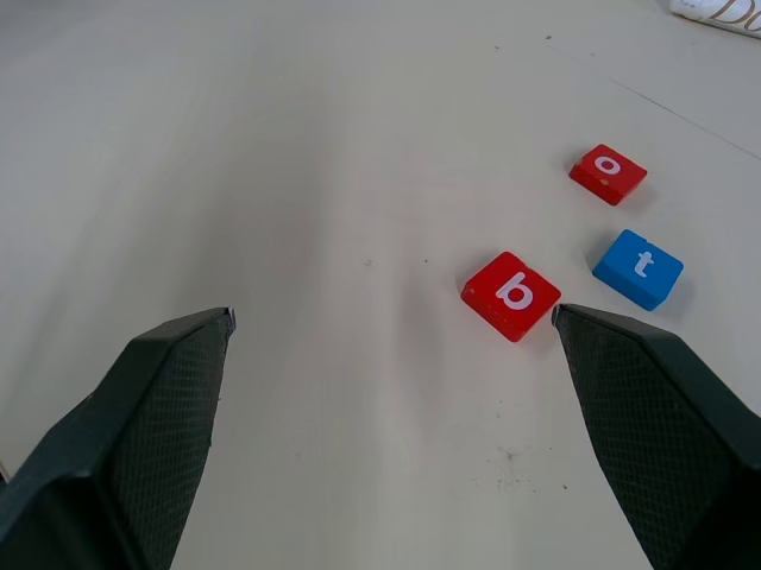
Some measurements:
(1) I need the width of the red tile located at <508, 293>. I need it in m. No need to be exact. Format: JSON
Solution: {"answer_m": 0.03}
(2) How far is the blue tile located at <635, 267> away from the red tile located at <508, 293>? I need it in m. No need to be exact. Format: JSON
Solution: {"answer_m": 0.07}
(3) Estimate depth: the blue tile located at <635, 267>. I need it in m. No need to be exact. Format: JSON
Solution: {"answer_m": 0.21}
